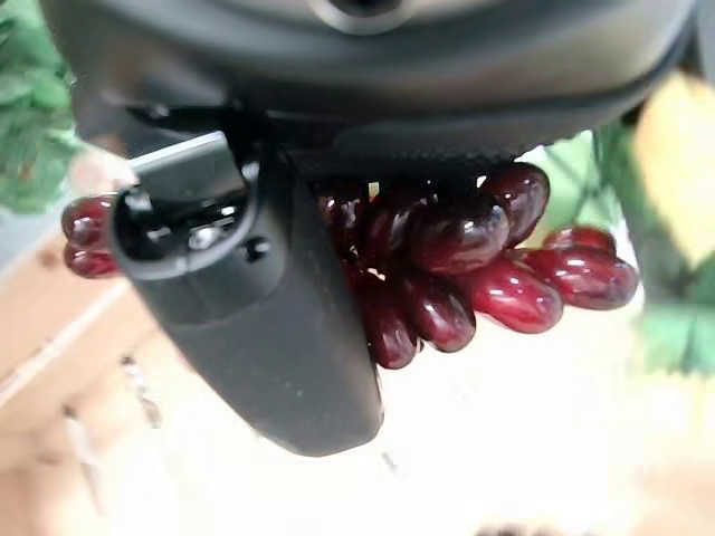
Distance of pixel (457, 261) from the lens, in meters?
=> 0.082 m
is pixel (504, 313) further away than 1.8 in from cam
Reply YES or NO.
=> YES
